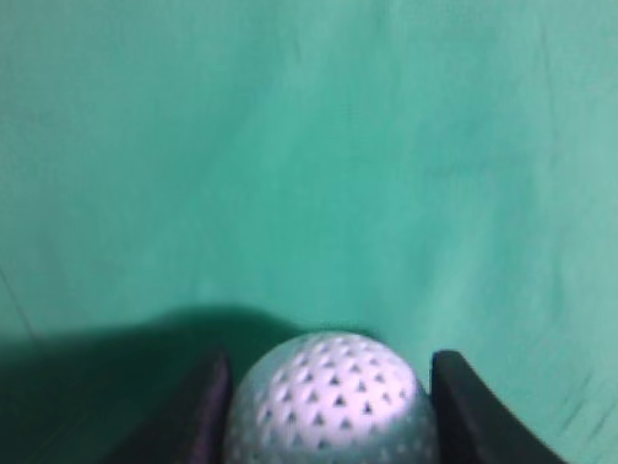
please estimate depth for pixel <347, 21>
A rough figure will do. 15 cm.
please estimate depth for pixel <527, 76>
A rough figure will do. 15 cm.
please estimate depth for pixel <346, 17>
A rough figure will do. 15 cm.
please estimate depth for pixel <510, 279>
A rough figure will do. 15 cm.
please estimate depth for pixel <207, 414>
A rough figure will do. 9 cm.
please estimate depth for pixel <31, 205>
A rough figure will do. 16 cm.
